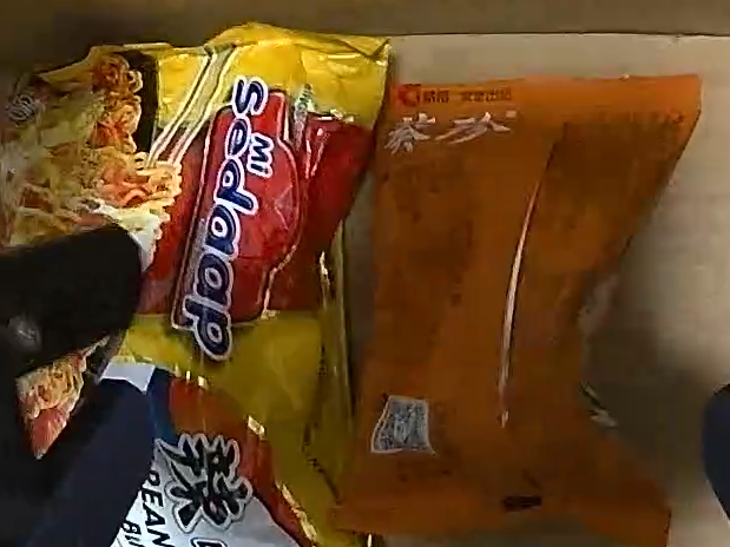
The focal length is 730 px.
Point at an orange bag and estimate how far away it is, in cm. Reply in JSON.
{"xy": [512, 191], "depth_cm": 14.4}
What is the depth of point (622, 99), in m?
0.144
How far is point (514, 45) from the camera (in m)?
0.174
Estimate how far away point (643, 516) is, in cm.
13.3
